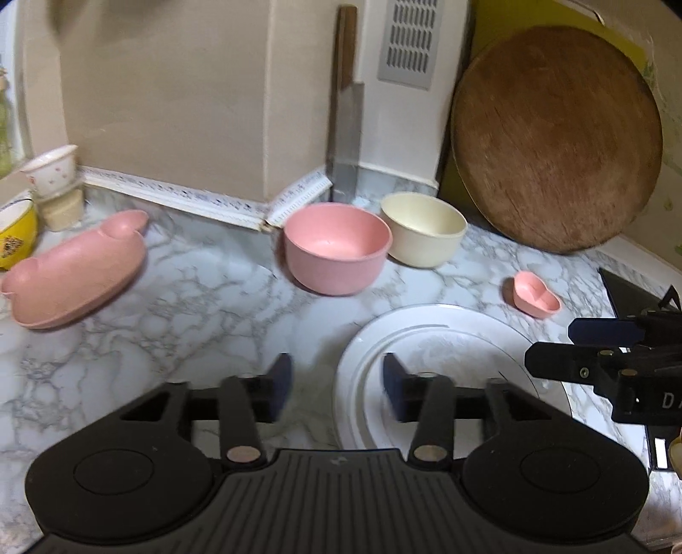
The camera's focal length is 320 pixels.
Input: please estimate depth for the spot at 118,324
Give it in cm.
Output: That's 27 cm.
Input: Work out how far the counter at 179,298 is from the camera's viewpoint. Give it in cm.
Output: 30 cm or so.
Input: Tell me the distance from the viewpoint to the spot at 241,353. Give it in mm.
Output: 265 mm or so.
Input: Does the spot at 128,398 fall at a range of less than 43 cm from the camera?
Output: Yes.
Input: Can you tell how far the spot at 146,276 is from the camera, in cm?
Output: That's 32 cm.
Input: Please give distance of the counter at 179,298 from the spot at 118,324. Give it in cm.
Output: It comes to 7 cm.
